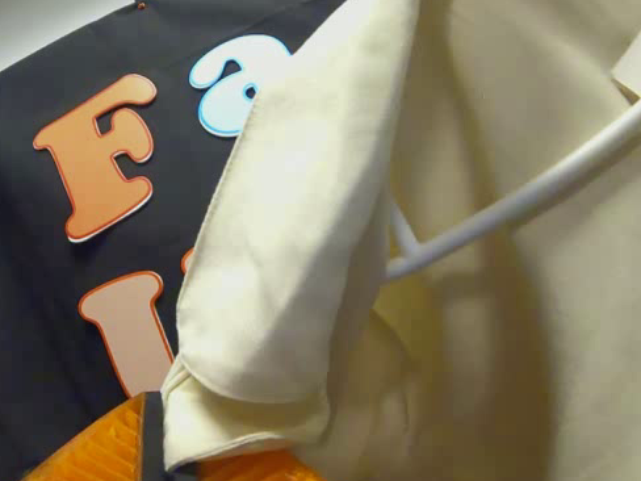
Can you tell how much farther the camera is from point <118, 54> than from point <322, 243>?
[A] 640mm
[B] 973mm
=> [A] 640mm
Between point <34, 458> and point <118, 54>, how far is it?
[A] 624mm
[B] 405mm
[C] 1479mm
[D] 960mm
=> [D] 960mm
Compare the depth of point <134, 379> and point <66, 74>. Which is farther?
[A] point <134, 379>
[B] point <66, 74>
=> [B] point <66, 74>
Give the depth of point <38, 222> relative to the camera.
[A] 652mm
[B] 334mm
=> [A] 652mm
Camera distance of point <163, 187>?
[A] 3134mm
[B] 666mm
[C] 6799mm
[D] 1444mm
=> [B] 666mm
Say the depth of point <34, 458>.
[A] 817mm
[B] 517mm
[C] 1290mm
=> [B] 517mm
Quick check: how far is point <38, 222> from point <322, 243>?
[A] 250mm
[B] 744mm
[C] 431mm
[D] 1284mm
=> [B] 744mm
